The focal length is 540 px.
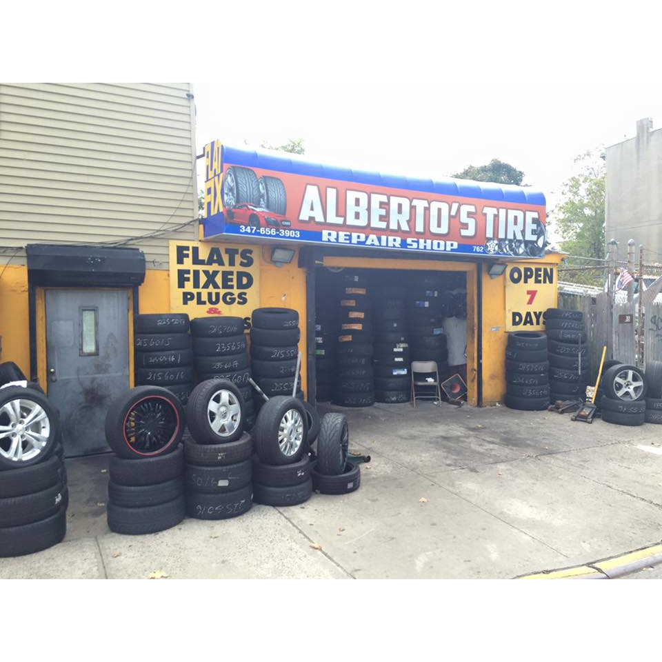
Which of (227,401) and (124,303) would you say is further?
(124,303)

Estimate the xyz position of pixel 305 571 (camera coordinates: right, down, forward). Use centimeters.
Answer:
(-20, 194, 440)

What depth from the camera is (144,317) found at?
7.31 meters

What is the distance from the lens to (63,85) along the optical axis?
743 centimetres

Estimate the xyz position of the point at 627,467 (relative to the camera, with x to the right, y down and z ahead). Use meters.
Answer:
(4.03, 1.86, 7.38)

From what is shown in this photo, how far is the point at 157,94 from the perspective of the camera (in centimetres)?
805

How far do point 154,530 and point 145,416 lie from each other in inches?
43.6

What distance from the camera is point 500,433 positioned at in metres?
9.27

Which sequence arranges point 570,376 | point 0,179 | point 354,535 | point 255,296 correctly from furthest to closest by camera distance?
point 570,376 → point 255,296 → point 0,179 → point 354,535

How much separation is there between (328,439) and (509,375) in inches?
252

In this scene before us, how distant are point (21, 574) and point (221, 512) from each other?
178 centimetres

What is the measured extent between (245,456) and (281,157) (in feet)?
15.9

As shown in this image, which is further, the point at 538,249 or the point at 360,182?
the point at 538,249

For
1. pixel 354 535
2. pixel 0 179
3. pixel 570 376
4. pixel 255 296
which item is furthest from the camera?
pixel 570 376

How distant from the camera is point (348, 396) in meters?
11.6

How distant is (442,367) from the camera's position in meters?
12.6

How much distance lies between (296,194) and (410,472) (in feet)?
14.6

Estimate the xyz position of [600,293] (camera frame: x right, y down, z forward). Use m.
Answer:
(5.94, -0.83, 11.97)

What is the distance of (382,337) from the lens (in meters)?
12.0

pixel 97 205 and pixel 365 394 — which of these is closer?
pixel 97 205

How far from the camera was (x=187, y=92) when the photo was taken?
8227 millimetres

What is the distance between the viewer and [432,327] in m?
12.4

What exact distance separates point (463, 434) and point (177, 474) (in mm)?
5372
